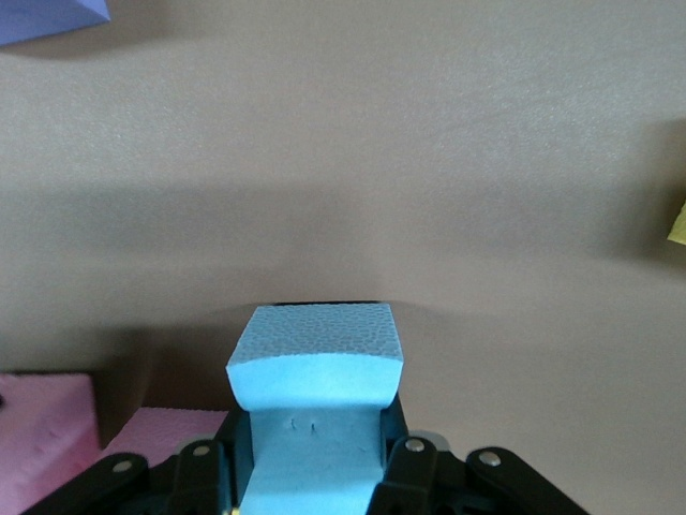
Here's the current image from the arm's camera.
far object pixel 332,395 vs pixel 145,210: Pixel 145,210.
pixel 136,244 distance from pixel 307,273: 8 cm.
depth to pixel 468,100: 18 cm.
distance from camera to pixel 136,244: 19 cm.
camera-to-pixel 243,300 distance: 20 cm.
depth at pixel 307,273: 19 cm.
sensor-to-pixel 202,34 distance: 17 cm.
